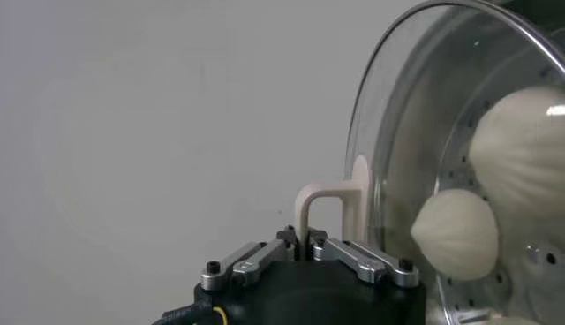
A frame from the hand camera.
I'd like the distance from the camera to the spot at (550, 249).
about 180 mm
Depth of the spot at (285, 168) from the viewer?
about 487 mm
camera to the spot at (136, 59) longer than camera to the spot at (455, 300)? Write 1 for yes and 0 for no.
1
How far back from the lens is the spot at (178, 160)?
about 487 mm
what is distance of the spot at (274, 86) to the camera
about 476 mm
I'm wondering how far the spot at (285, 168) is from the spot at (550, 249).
about 353 mm
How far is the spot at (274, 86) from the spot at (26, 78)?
about 409 mm
